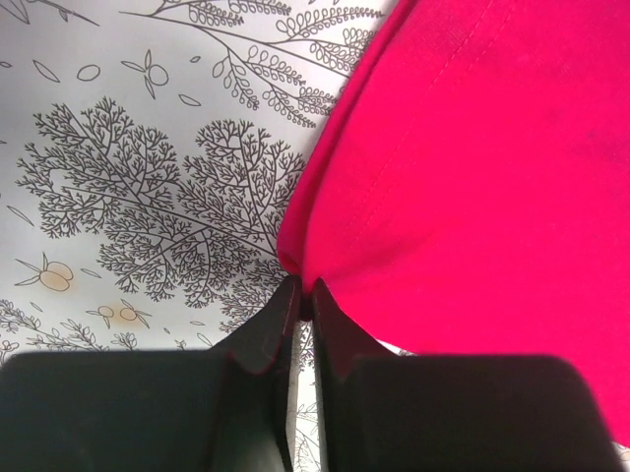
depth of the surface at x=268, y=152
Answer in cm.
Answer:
12.4
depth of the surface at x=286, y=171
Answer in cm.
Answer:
12.7
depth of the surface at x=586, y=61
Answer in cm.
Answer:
11.0
